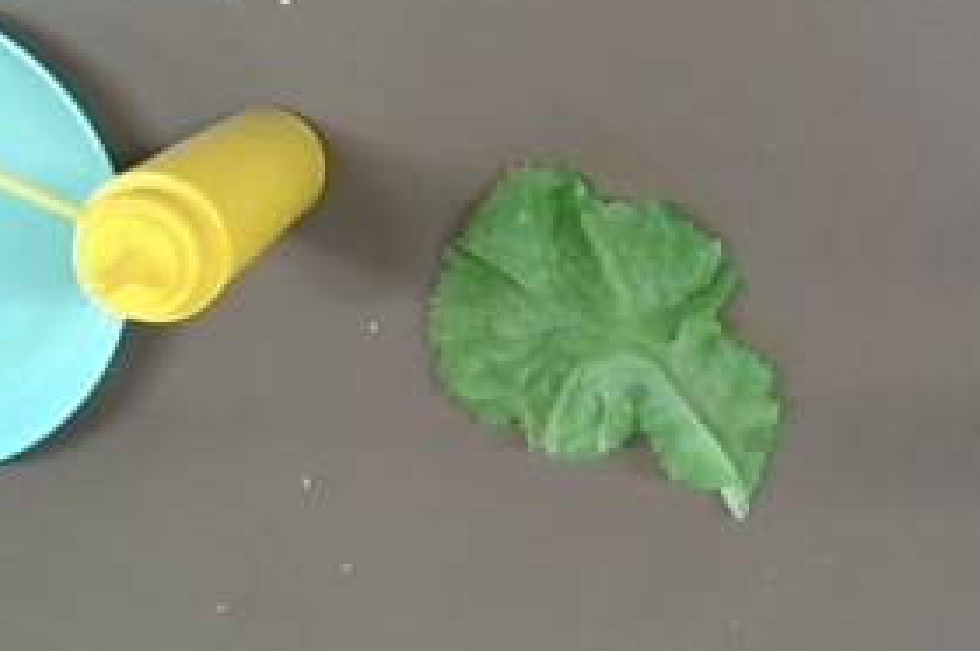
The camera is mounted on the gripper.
Which way, right or left in the camera's view, would the green lettuce leaf move if kicked on the side turned away from the yellow squeeze bottle at (166, 236)?
Answer: left
Where should a robot be, left or right of the yellow squeeze bottle at (166, 236), to pull it away from the side edge of the picture it's nearest?
Answer: right
